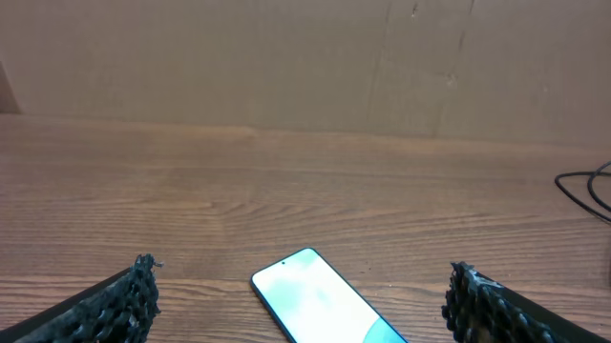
Lining my fingers up with the phone at pixel column 325, row 300 takes a sideways move of 17 mm to the right.
The along-axis distance from the fingertips to the phone at pixel column 325, row 300 works out to 126 mm.
Viewed through the wrist-mounted camera, the phone at pixel column 325, row 300 is displaced vertically from the gripper's boresight by 152 mm down.
